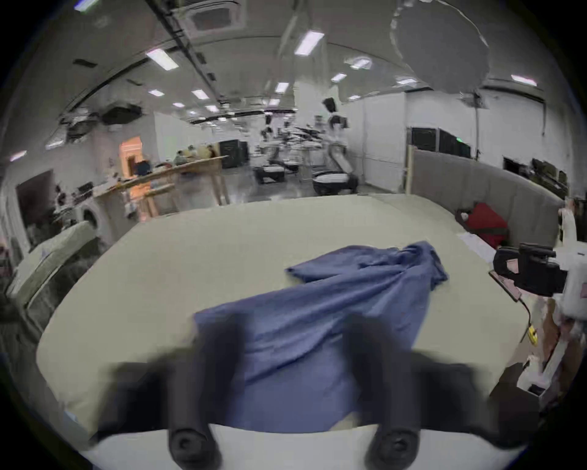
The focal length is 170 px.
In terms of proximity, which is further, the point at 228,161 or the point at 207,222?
the point at 228,161

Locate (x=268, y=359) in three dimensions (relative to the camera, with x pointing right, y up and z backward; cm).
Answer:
(-3.9, -19.3, -22.6)

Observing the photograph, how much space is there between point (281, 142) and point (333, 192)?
70.44 inches

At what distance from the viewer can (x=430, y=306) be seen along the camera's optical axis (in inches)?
11.48

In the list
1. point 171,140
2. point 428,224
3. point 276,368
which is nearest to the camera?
point 276,368

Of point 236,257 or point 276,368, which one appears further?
point 236,257

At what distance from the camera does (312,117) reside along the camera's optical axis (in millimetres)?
4810

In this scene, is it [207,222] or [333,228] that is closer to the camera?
[333,228]

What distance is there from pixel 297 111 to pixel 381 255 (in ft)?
19.544

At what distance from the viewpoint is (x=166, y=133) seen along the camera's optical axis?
4.810 meters

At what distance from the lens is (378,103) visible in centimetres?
222.3

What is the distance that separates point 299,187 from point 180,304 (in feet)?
10.346

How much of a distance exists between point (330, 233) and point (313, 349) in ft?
1.432

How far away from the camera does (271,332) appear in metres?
0.270

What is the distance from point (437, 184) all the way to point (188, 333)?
1356 millimetres

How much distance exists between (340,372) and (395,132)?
3125mm

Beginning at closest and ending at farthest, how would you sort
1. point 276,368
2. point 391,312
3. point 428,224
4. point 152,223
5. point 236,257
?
point 276,368 → point 391,312 → point 236,257 → point 428,224 → point 152,223

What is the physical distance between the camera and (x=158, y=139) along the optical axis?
440.5 cm

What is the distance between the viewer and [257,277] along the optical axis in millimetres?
425

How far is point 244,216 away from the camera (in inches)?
31.94

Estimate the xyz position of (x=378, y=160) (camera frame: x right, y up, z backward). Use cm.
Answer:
(153.1, 136.0, -270.1)

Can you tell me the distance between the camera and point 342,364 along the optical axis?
21.6 cm

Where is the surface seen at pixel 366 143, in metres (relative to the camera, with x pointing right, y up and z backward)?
(1.397, 1.779, -2.859)
